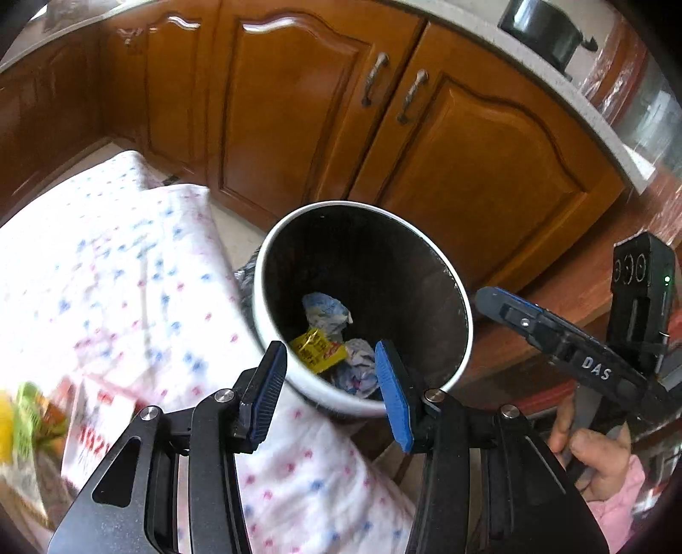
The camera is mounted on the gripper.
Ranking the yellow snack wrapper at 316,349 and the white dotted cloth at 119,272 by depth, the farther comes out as the yellow snack wrapper.
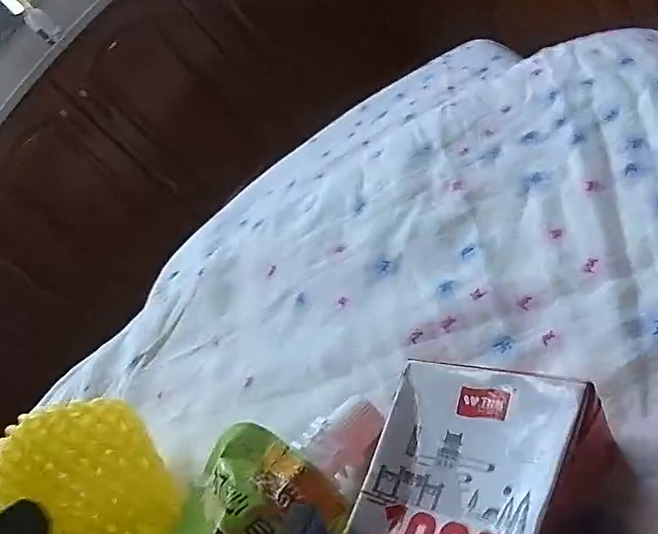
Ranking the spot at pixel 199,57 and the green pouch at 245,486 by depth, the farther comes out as the spot at pixel 199,57.
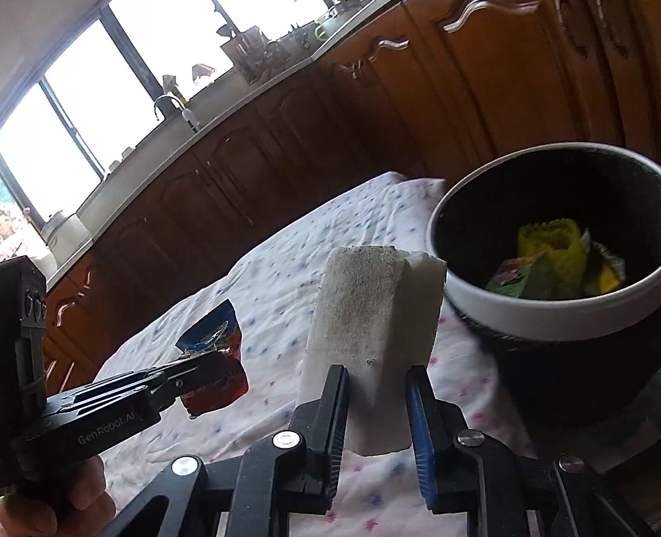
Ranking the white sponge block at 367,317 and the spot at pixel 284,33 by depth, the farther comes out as the spot at pixel 284,33.
